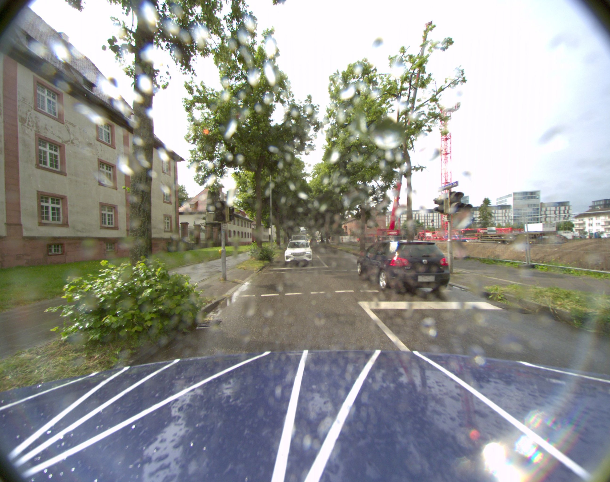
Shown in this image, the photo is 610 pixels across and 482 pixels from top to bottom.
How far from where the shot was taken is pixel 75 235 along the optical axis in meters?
14.3

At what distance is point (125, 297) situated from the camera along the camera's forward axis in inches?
129

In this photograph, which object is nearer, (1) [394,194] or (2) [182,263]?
(2) [182,263]

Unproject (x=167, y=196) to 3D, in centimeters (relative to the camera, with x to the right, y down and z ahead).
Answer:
(-1599, -541, 2477)

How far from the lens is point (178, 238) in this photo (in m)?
26.4

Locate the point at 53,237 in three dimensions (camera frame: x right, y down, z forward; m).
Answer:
(-15.44, -0.37, 13.08)

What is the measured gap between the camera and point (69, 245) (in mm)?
13944

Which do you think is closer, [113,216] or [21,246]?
[21,246]

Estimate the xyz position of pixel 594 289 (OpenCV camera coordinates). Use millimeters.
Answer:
(7483, 1203, 5553)

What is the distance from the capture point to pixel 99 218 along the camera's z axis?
52.9 feet

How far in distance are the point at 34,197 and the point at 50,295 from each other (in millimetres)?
11319

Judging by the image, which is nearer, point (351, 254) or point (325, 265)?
point (325, 265)

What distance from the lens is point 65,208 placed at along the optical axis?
45.2 ft

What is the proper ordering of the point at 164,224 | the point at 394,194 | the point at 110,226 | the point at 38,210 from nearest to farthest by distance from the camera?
the point at 38,210 < the point at 110,226 < the point at 164,224 < the point at 394,194

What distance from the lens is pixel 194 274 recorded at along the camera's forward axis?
33.3 ft

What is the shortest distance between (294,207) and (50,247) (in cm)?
3092

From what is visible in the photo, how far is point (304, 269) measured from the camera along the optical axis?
38.1 feet

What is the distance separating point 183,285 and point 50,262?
15.9 m

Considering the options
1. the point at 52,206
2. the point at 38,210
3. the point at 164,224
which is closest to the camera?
the point at 38,210

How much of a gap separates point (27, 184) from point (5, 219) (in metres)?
2.22

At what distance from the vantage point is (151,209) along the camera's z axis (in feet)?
71.3

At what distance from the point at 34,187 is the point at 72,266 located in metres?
5.23

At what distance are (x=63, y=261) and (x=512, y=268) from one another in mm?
24405
